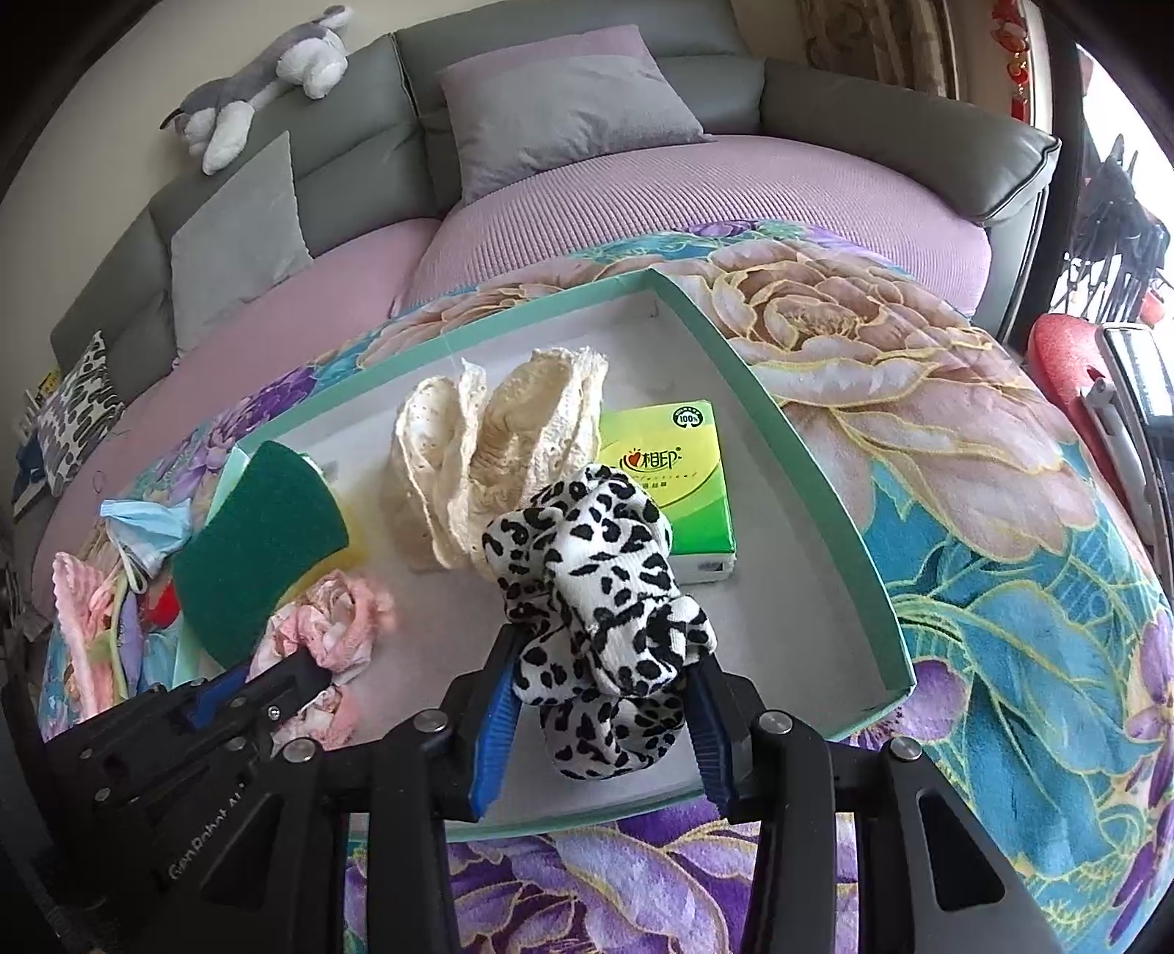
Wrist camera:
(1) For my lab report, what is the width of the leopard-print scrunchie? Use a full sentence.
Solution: The span of the leopard-print scrunchie from edge to edge is 4.2 centimetres.
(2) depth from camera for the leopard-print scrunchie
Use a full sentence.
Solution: The camera sees the leopard-print scrunchie at a depth of 9.5 centimetres.
